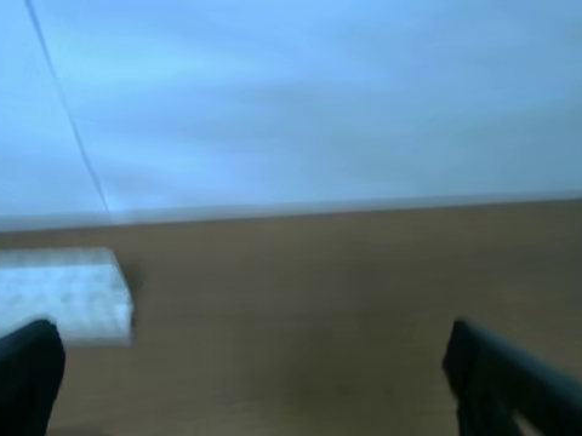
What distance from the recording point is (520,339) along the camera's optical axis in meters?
0.488

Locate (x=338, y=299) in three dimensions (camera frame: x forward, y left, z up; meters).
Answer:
(0.507, -0.059, -0.104)

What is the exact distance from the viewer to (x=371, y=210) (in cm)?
62.0

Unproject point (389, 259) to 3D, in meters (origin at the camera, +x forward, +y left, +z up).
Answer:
(0.558, -0.134, -0.058)

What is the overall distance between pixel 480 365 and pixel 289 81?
41.6 centimetres

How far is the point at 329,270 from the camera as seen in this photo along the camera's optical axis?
0.537 metres

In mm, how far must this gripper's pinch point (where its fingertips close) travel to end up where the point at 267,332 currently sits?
387

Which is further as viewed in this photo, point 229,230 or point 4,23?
point 229,230

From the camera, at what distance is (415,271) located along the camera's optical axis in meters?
0.546

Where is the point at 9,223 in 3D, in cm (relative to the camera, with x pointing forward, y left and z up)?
(55.1, 42.0, -0.8)

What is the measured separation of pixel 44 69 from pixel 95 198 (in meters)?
0.195

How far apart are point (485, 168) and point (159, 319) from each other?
0.494 m

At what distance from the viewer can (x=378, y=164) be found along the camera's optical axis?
0.563m

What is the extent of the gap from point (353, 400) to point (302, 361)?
2.60 inches

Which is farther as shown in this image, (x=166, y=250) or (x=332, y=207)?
(x=332, y=207)

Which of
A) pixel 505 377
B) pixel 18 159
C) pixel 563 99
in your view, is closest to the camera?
pixel 505 377

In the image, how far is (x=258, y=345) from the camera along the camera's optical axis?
17.96 inches

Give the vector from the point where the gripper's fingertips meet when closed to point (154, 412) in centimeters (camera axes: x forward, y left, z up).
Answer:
(29.8, 13.3, -17.2)

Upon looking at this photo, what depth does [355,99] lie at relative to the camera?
480 millimetres

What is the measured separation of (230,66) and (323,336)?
32.6cm

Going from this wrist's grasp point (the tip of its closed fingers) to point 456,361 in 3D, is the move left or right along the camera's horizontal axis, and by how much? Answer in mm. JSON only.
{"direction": "right", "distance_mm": 46}

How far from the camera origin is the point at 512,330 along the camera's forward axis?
0.497 metres

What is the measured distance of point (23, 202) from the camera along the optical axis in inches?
21.10

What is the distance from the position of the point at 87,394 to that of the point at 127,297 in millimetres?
112

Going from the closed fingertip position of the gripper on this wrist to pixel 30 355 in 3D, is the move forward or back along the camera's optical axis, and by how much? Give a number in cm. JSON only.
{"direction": "back", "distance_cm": 1.9}

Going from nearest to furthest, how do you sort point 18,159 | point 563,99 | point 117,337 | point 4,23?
point 4,23 < point 117,337 < point 18,159 < point 563,99
